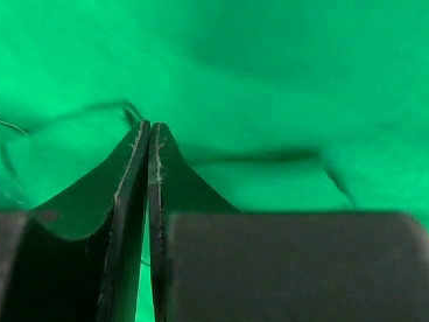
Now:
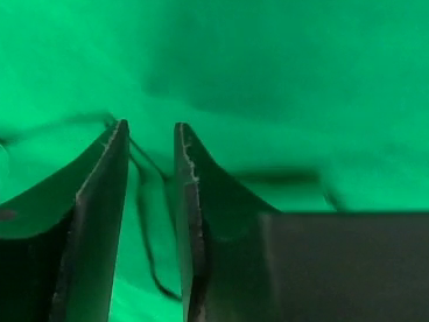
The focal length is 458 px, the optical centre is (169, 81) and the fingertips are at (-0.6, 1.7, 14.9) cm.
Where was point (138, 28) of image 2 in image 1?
[158, 18]
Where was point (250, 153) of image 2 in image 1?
[258, 132]
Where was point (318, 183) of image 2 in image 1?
[319, 160]
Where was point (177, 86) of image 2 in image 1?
[193, 72]
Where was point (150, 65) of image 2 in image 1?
[169, 53]
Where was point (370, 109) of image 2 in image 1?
[363, 87]
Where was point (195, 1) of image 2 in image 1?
out of view
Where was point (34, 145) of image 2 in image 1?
[56, 132]
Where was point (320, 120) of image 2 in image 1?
[320, 99]
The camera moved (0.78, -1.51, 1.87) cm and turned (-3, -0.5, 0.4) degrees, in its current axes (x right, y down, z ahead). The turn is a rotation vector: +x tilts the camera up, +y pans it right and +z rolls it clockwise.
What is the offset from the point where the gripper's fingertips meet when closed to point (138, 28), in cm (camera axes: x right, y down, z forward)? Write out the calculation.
In image 1: (158, 18)
Lens distortion: small
With the camera's turn undone = (158, 18) rotated by (3, 0.5, -0.4) degrees = (161, -7)
Parallax in y = -7 − 28 = -35 px
Pixels from centre = -7 − 81 = -88 px
Depth = (focal length × move down − pixels from centre × move ahead) ÷ parallax = (458 × (-1.51) − (-88) × 1.87) ÷ (-35) = (-691.58 − (-164.56)) ÷ (-35) = -527.02 ÷ (-35) = 15.1 cm
Right of the camera = (x − centre x) × depth ÷ focal length = (138 − 169) × 15.1 ÷ 458 = -1.0 cm
Down from the camera = (y − centre y) × depth ÷ focal length = (28 − 81) × 15.1 ÷ 458 = -1.7 cm
From the fingertips = (right, down, depth) − fingertips = (-1.0, -1.7, 15.1) − (-0.6, 1.7, 14.9) = (-0.4, -3.4, 0.2) cm
Would closing now pinch that exact spot? no
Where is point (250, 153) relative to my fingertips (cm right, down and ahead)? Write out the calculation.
In image 1: (258, 132)
Lens distortion: small
With the camera's turn undone = (258, 132) rotated by (3, 0.5, -0.4) degrees = (262, 107)
Parallax in y = 107 − 153 = -46 px
Pixels from centre = 107 − 81 = 26 px
Depth = (focal length × move down − pixels from centre × move ahead) ÷ parallax = (458 × (-1.51) − 26 × 1.87) ÷ (-46) = (-691.58 − 48.62) ÷ (-46) = -740.2 ÷ (-46) = 16.1 cm
Right of the camera = (x − centre x) × depth ÷ focal length = (250 − 169) × 16.1 ÷ 458 = 2.8 cm
Down from the camera = (y − centre y) × depth ÷ focal length = (153 − 81) × 16.1 ÷ 458 = 2.5 cm
From the fingertips = (right, down, depth) − fingertips = (2.8, 2.5, 16.1) − (-0.6, 1.7, 14.9) = (3.4, 0.8, 1.2) cm
Would closing now pinch that exact spot? maybe
